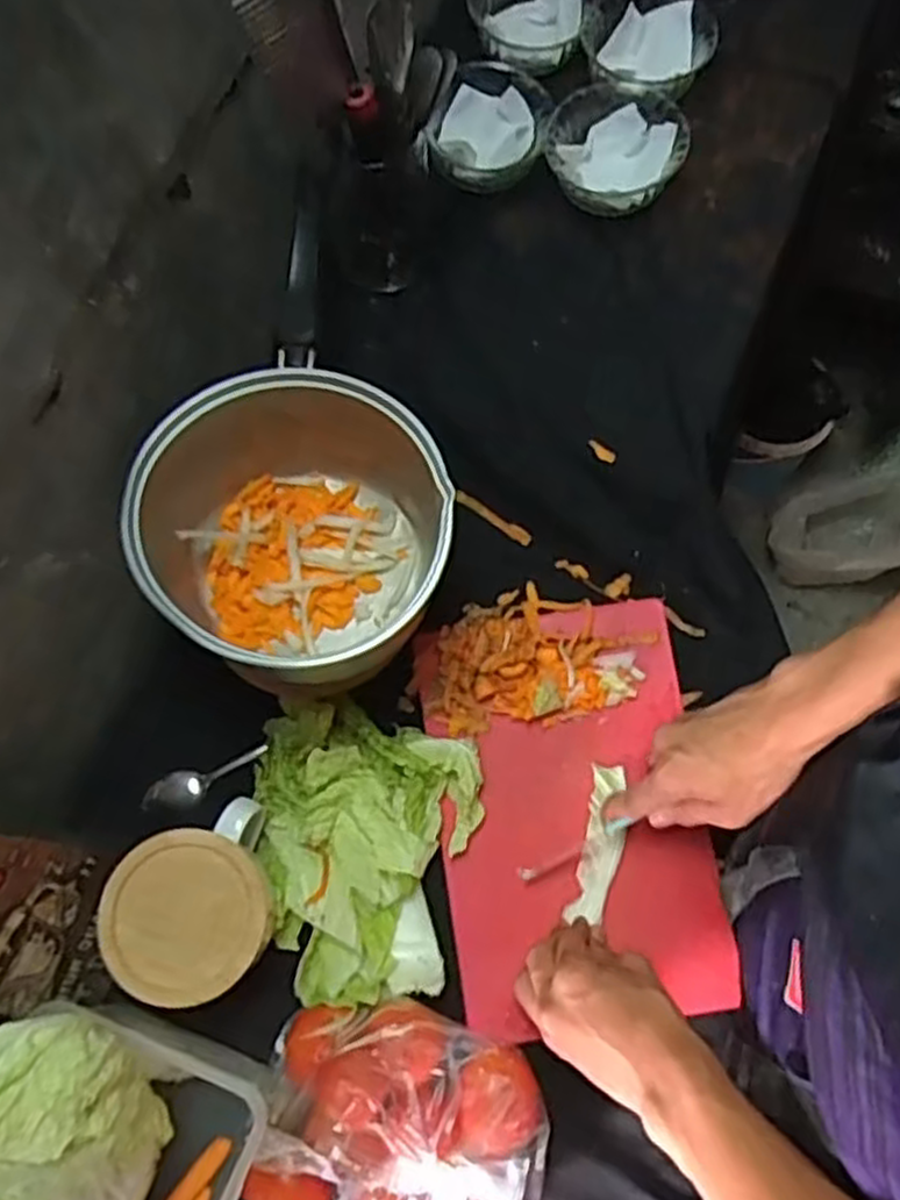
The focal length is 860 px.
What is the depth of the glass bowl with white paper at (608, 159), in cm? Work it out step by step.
Edge pixels: (543, 151), (689, 150)
Real span: about 11.7 cm
Span in the image = sqrt((689 - 543)^2 + (151 - 150)^2) = 146 px
Distance = focal length * real span / span in the image = 860 * 11.7 / 146 = 68.9 cm
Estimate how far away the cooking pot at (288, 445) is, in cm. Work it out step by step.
Edge pixels: (160, 421), (425, 616)
Real span: about 22.1 cm
Span in the image = sqrt((425 - 160)^2 + (616 - 421)^2) = 329 px
Distance = focal length * real span / span in the image = 860 * 22.1 / 329 = 57.8 cm
